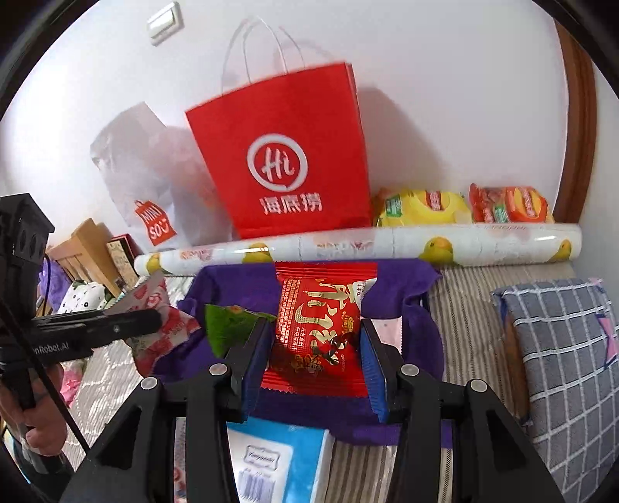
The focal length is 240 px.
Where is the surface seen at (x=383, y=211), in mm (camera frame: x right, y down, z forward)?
(106, -78, 345)

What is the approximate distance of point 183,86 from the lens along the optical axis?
0.321 meters

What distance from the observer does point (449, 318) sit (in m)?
0.250

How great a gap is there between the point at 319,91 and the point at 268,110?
6.6 cm

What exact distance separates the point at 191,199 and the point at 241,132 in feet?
0.503

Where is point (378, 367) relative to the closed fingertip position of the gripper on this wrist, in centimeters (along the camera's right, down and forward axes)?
(2.3, 0.2, -4.8)

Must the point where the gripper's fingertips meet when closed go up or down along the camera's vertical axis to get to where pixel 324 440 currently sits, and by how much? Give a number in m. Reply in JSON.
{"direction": "down", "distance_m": 0.091}

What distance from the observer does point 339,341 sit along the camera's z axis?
0.343 ft

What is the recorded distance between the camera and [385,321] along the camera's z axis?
0.241 metres

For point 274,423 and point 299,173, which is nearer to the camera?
point 274,423

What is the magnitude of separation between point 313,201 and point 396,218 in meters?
0.127

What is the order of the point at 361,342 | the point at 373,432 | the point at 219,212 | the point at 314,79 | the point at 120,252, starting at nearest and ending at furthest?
the point at 361,342 < the point at 373,432 < the point at 314,79 < the point at 219,212 < the point at 120,252

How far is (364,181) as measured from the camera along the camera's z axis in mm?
295

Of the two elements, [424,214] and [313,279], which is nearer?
[313,279]

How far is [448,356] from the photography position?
0.216 meters

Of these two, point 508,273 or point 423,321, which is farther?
point 508,273

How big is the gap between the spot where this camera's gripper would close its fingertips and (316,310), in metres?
0.024

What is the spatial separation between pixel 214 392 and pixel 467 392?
0.085 meters

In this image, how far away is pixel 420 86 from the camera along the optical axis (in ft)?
0.907

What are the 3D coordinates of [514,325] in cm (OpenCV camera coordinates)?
(21.3, 6.6, 18.0)

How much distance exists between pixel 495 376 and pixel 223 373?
0.264 meters

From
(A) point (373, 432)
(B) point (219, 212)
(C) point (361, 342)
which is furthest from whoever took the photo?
(B) point (219, 212)

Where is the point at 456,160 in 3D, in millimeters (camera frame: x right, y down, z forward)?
(258, -186, 346)

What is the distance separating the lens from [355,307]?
112mm

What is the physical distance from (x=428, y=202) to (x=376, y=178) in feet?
0.372

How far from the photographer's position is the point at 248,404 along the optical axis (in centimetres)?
6.9

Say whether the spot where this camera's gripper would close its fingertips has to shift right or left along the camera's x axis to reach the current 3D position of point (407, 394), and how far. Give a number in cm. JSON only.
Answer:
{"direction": "right", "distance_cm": 3.0}
